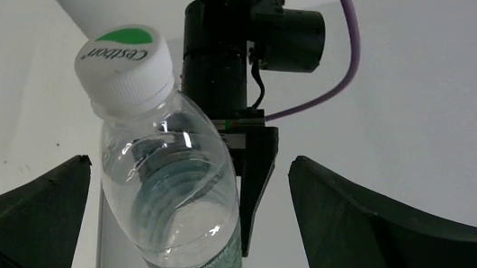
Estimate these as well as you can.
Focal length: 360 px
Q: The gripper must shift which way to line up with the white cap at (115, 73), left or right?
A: Left
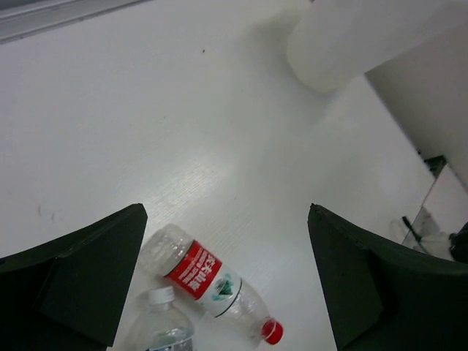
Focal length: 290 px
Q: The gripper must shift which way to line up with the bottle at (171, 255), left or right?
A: Left
